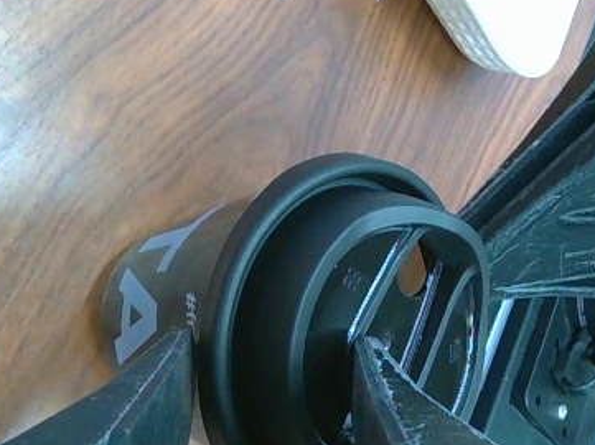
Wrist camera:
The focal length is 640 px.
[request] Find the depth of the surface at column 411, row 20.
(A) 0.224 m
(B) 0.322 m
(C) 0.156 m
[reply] (B)
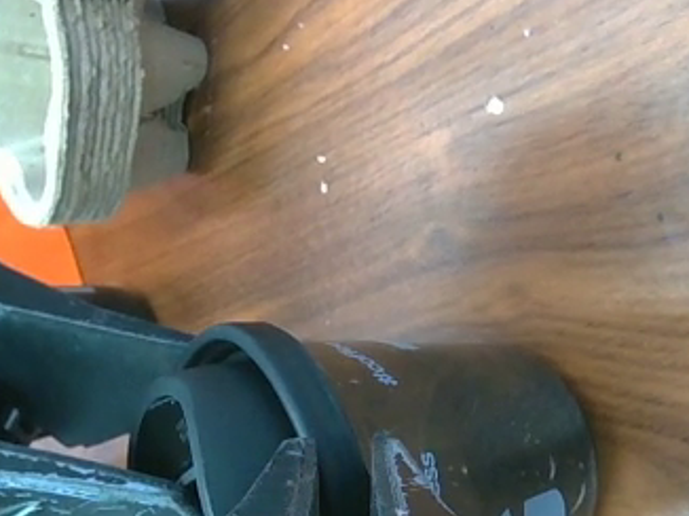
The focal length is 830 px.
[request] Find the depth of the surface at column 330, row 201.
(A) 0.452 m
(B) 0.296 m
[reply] (B)
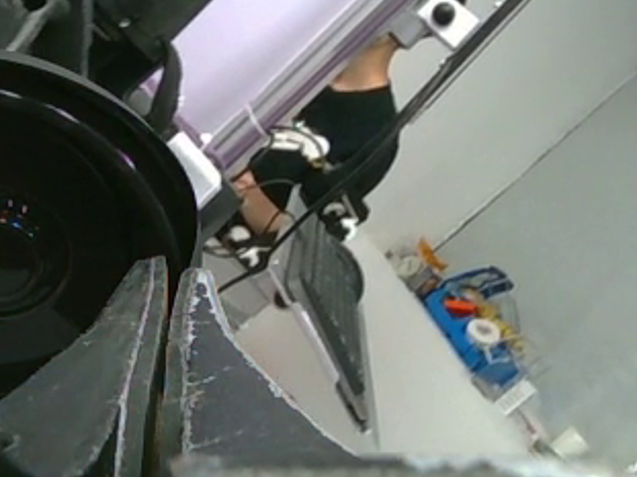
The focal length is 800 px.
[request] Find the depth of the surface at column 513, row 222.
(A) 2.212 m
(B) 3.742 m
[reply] (A)
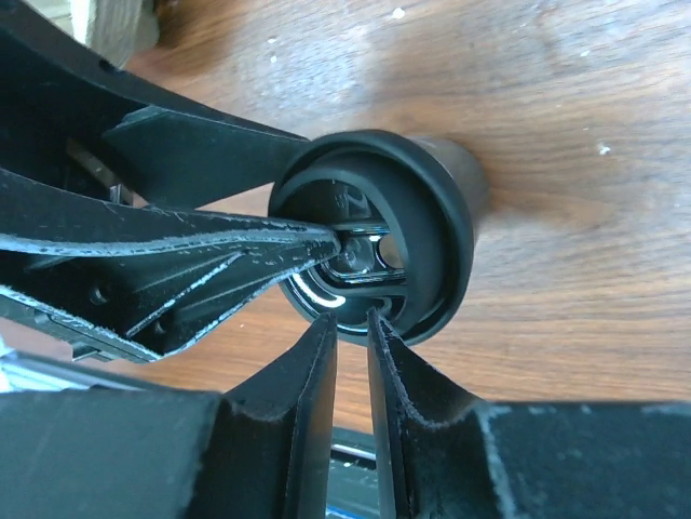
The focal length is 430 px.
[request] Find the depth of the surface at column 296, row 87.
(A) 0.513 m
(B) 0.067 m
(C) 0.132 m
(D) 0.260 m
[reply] (D)
